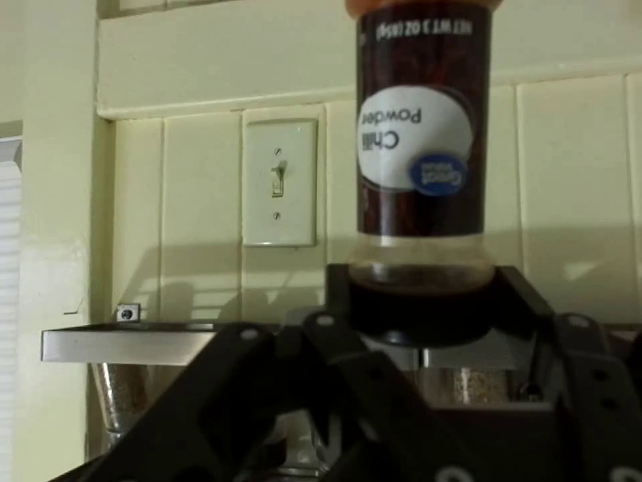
**What distance is pixel (x=394, y=141) from the camera at? (in centimetres) Use a full sentence.**
The camera is separated from pixel (x=394, y=141) by 14.3 cm.

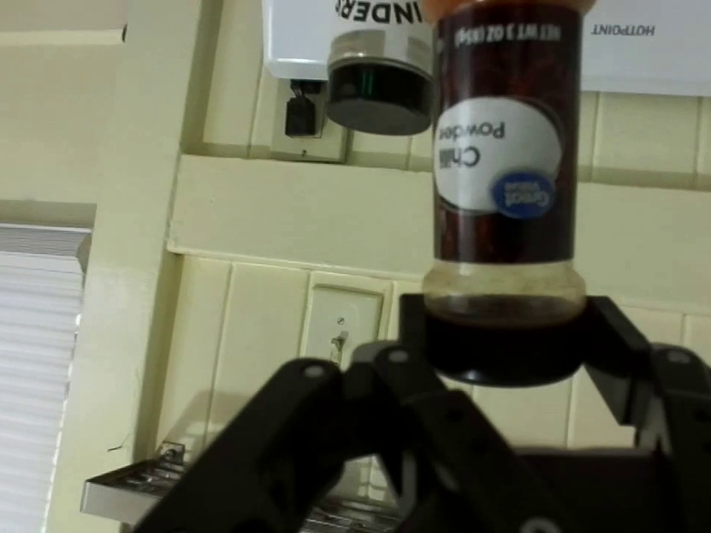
**What distance is pixel (x=709, y=426) from the camera at? (in centimetres) Use a full sentence.**
The camera is separated from pixel (x=709, y=426) by 8.8 cm.

